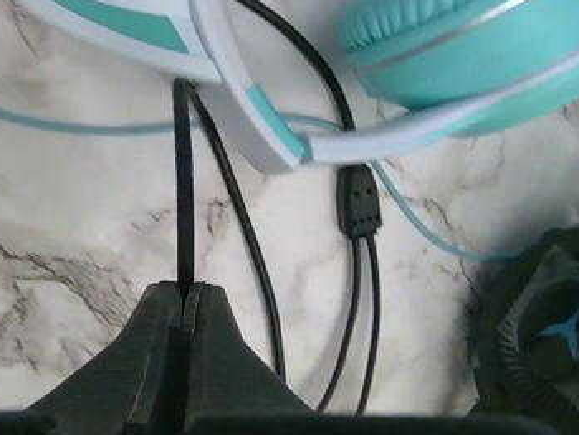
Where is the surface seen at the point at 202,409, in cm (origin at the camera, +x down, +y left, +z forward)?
(2.3, 1.1, 7.8)

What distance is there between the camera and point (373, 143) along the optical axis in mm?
177

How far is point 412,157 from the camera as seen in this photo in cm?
25.3

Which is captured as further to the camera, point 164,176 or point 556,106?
point 164,176

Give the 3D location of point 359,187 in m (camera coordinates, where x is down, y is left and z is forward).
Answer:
(-0.011, -0.025, 0.237)

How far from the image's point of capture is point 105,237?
20.5cm

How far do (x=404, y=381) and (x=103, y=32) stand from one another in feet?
0.631

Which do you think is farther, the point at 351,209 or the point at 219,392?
the point at 351,209

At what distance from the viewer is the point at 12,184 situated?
0.188 m

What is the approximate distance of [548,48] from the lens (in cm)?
17.4

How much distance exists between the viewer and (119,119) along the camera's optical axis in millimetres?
199

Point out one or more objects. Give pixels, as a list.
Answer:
- thin black cable (182,179)

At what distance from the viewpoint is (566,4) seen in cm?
17.0

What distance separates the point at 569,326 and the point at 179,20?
170mm

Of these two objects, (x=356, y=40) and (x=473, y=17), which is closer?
(x=473, y=17)

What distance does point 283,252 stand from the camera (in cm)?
23.7

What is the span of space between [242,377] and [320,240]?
154 millimetres

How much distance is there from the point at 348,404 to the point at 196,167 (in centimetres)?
11.9
